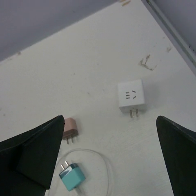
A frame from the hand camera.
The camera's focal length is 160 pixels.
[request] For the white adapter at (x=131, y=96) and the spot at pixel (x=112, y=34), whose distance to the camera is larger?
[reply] The spot at pixel (x=112, y=34)
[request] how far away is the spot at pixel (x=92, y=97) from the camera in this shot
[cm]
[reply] 43.5 cm
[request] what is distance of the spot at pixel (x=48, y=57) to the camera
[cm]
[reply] 53.2 cm
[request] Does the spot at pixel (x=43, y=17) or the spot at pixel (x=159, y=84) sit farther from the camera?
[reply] The spot at pixel (x=43, y=17)
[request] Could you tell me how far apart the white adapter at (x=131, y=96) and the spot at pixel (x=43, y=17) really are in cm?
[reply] 41.3 cm
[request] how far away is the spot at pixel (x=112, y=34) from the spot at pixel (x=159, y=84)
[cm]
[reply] 21.6 cm
